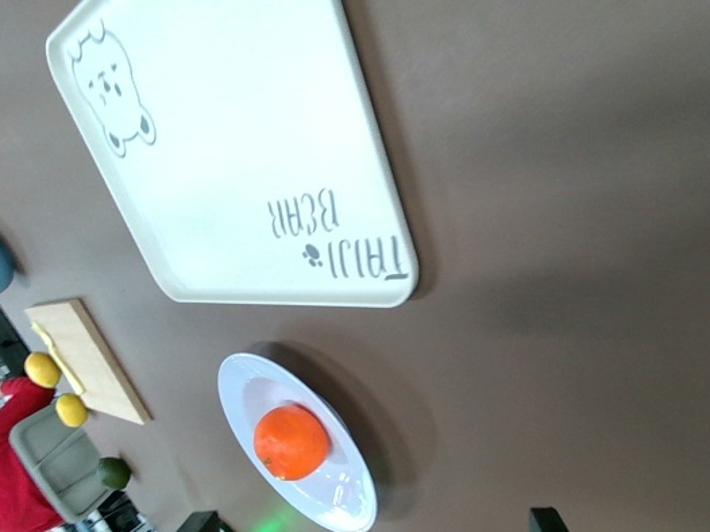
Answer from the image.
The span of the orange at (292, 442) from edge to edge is 7 cm.
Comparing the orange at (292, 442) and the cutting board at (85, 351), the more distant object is the cutting board.
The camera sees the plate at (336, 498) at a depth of 54 cm.
